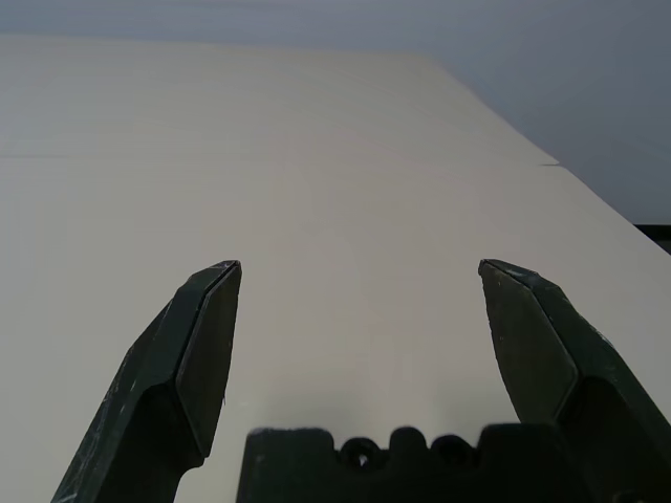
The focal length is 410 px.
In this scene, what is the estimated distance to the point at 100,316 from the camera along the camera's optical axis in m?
0.223

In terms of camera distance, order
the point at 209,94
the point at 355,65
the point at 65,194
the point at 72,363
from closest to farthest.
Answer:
the point at 72,363, the point at 65,194, the point at 209,94, the point at 355,65

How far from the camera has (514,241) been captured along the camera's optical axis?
30.7 cm

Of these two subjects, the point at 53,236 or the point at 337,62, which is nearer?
the point at 53,236

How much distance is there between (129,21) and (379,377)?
865mm

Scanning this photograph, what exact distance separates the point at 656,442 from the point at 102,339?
0.223 m

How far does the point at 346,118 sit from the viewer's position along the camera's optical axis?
510mm

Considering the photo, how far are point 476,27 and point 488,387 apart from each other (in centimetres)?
85.7

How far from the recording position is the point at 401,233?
0.308 metres

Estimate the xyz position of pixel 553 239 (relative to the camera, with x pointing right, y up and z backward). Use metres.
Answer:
(0.170, 0.008, -0.311)

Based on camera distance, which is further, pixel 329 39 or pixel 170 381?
pixel 329 39

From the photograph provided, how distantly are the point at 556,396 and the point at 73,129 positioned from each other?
50.3cm

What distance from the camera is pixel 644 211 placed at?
4.039 ft

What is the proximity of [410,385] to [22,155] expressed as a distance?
0.398 metres

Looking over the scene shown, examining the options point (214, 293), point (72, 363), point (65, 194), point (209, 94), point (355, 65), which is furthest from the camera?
point (355, 65)

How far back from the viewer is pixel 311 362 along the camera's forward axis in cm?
20.7

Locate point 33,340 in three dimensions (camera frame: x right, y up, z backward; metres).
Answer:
(-0.149, -0.045, -0.208)

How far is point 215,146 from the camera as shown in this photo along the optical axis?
1.377 feet

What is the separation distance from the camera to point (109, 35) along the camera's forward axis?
2.599ft

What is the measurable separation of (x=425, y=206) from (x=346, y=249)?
9.5 centimetres

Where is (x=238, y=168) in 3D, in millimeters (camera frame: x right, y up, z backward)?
(-83, 76, -381)

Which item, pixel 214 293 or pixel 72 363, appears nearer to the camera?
pixel 214 293

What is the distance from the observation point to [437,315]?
0.238m
